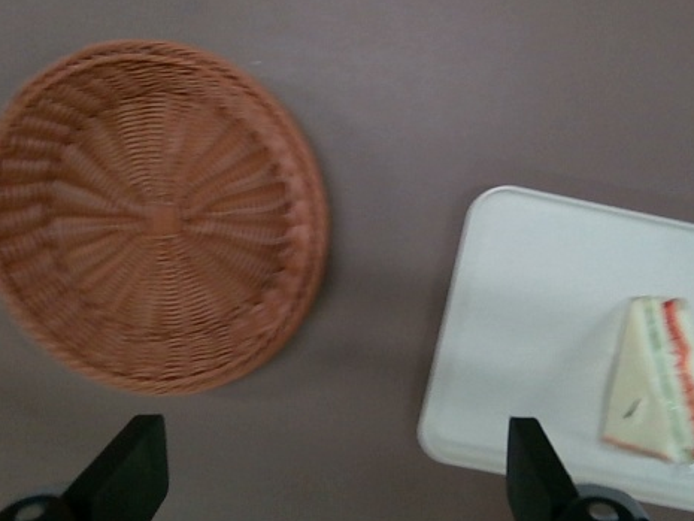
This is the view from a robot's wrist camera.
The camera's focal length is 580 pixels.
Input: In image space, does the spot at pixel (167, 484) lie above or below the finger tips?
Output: below
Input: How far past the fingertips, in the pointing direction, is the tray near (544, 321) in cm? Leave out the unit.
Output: 35.8
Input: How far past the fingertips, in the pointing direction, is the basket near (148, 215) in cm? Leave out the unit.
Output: 36.0
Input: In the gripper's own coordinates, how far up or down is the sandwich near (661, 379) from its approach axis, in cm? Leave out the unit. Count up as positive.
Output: -11.6
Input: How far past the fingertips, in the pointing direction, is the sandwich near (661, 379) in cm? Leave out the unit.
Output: 29.7
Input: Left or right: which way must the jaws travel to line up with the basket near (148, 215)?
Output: left
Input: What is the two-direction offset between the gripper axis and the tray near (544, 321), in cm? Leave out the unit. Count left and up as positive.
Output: [-16.0, -8.5]
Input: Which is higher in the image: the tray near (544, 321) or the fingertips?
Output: the tray near (544, 321)
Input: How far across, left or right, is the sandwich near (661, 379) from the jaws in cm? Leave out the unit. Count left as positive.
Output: -24.3
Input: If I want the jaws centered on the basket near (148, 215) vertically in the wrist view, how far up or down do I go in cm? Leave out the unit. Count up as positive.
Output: 1.3
